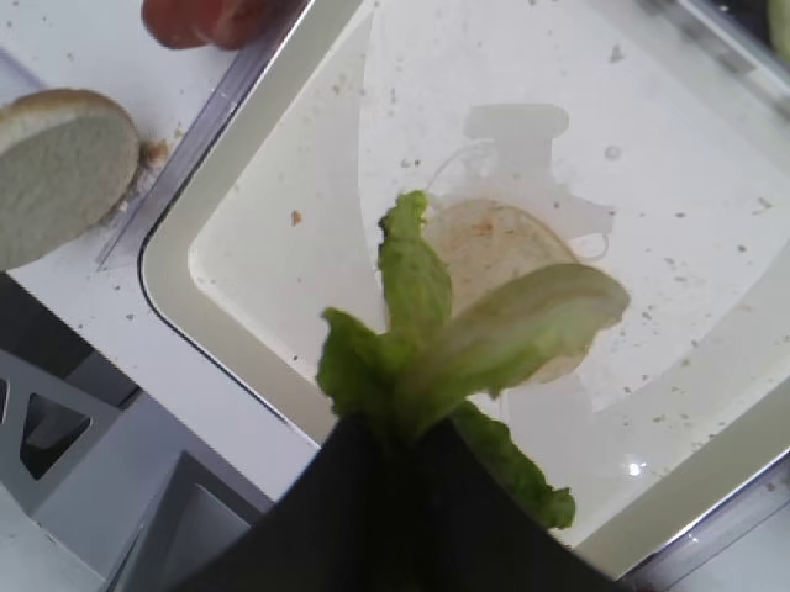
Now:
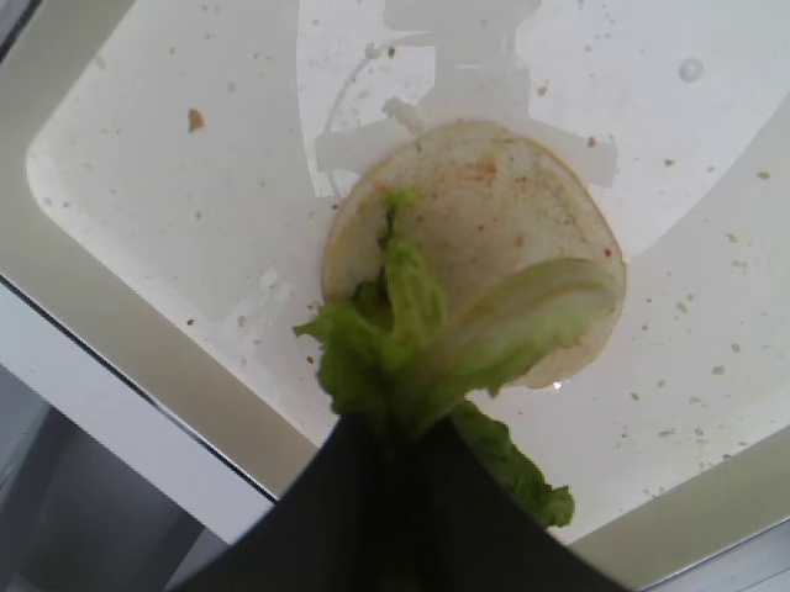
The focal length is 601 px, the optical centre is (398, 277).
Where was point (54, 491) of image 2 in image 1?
[179, 543]
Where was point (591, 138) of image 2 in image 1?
[557, 202]
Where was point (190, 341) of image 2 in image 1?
[296, 372]
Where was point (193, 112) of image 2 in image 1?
[295, 213]
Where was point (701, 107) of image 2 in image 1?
[627, 174]
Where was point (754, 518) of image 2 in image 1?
[733, 479]
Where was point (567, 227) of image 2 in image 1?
[545, 261]
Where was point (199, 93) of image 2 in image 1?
[298, 200]
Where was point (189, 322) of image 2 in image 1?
[294, 358]
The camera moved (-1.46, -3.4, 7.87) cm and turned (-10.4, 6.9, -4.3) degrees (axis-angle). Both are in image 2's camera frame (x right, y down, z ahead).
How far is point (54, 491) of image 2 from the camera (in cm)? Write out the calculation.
In image 1: (179, 543)
Lens distortion: small
Corrected for the turn = (179, 543) rotated by (10.4, -6.9, 4.3) degrees = (93, 412)
Shift in y = 412 - 491 = -79 px
Pixels from centre = 412 - 277 = 135 px
Depth = (focal length · move down - pixels from centre · move ahead) / shift = (601 · (-3.4) - 135 · 7.87) / (-79) = (-2043.4 - 1062.45) / (-79) = -3105.85 / (-79) = 39.3 cm
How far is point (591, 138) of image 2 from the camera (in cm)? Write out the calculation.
In image 1: (557, 202)
Lens distortion: small
Corrected for the turn = (557, 202) rotated by (10.4, -6.9, 4.3) degrees = (495, 101)
Shift in x = 495 - 591 = -96 px
Pixels from centre = 495 - 398 = 97 px
Depth = (focal length · move right - pixels from centre · move ahead) / shift = (601 · (-1.46) - 97 · 7.87) / (-96) = (-877.46 - 763.39) / (-96) = -1640.85 / (-96) = 17.1 cm
